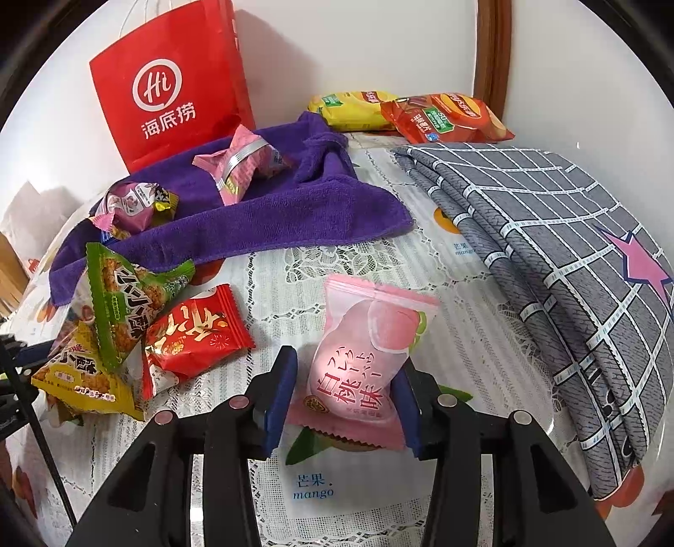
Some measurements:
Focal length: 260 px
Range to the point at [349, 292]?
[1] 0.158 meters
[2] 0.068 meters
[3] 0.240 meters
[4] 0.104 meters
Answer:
[4] 0.104 meters
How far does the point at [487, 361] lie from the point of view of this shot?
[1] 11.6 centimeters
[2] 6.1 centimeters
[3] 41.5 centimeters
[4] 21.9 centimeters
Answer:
[1] 11.6 centimeters
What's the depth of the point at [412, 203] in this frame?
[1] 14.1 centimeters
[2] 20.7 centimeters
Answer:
[2] 20.7 centimeters
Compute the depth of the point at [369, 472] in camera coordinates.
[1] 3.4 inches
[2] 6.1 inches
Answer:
[1] 3.4 inches
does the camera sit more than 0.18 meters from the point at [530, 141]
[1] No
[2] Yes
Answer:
[2] Yes
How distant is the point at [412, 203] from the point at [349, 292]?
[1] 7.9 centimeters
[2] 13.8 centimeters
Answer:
[2] 13.8 centimeters
